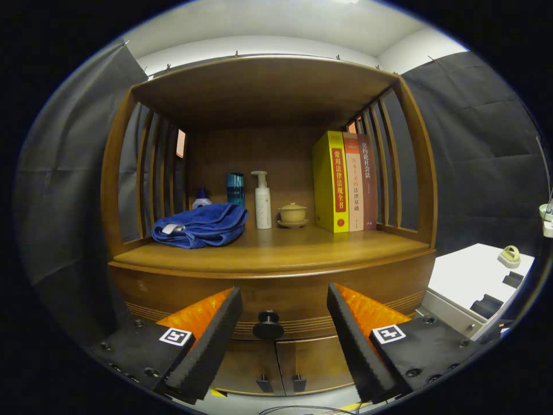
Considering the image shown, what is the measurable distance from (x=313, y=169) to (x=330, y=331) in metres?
0.502

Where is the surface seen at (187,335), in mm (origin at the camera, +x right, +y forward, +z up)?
(-44, 62, -69)

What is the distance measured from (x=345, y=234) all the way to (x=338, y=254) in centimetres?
14.8

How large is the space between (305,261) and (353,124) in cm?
52.6

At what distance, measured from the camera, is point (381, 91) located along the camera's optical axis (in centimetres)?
31.7

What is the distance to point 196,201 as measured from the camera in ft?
1.710

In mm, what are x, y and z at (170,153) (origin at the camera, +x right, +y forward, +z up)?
(-294, 447, 176)

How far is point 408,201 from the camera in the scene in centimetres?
82.2

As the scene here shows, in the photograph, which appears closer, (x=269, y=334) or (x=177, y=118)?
(x=269, y=334)

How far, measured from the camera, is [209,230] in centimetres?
32.6

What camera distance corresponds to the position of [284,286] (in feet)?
0.707

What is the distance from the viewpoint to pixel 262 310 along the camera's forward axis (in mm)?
215

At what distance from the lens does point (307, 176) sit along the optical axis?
1.904ft

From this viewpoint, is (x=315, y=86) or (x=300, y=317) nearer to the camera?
(x=300, y=317)

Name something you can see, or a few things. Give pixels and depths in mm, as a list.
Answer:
- folded blue towel (201,225): 333 mm
- teal container (234,188): 516 mm
- small bottle (202,199): 523 mm
- drawer (280,294): 215 mm
- wooden cabinet (412,190): 819 mm
- white pump bottle (262,202): 535 mm

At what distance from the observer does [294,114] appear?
495 mm

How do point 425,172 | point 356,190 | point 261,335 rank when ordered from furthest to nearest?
point 356,190 > point 425,172 > point 261,335

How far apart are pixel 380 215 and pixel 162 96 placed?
628mm
